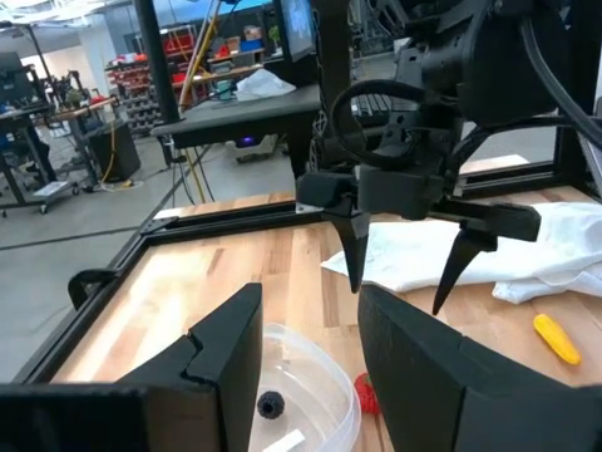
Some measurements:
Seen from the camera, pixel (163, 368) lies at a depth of 6.0 centimetres.
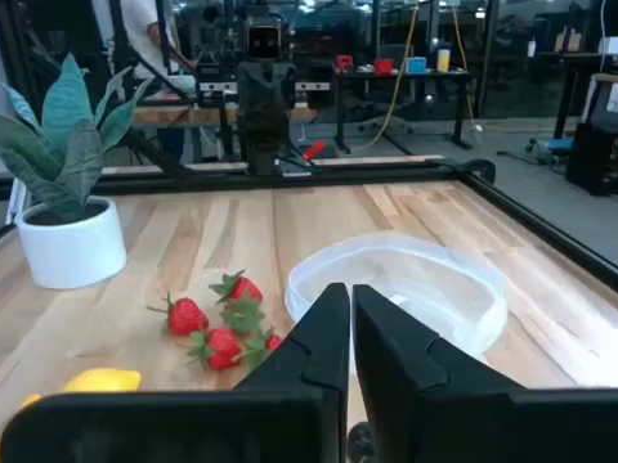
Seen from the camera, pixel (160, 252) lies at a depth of 52.9 centimetres.
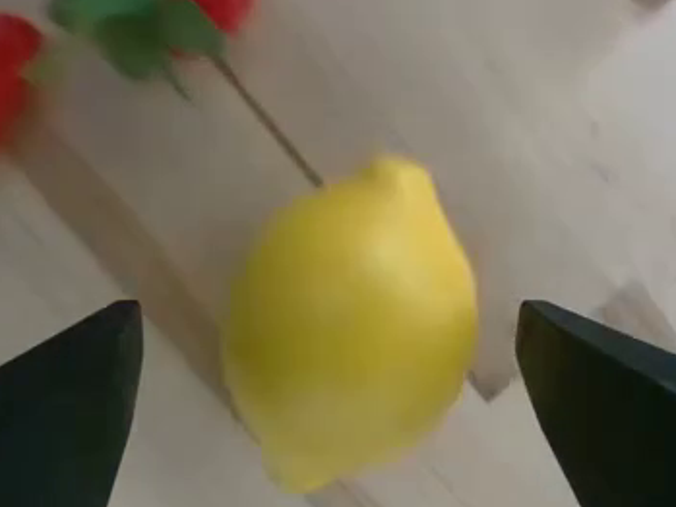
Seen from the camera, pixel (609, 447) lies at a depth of 8.8 centimetres.
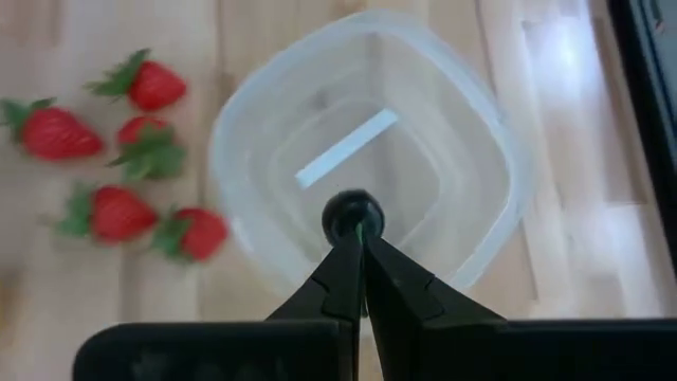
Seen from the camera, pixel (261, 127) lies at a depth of 23.4 centimetres.
